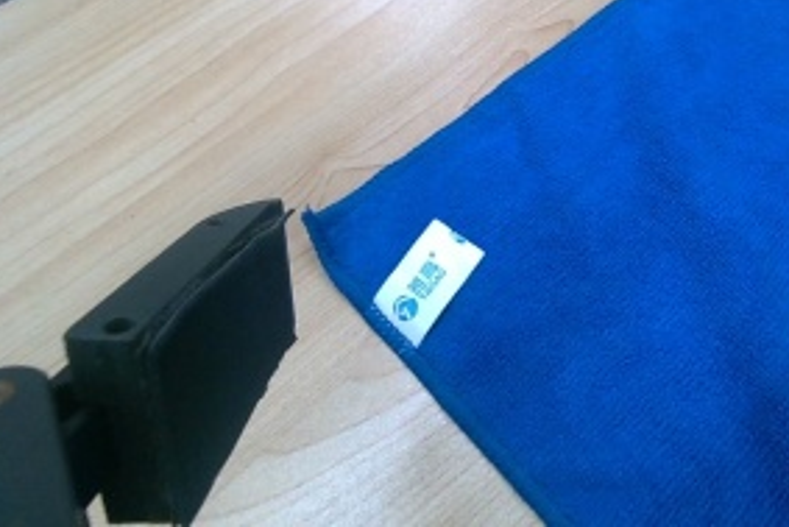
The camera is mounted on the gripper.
From the image, the width of the small white label is estimated at 0.02 meters.
Along its longest axis, the small white label measures 0.03 meters.
Looking through the camera, the small white label is about 0.19 meters away.
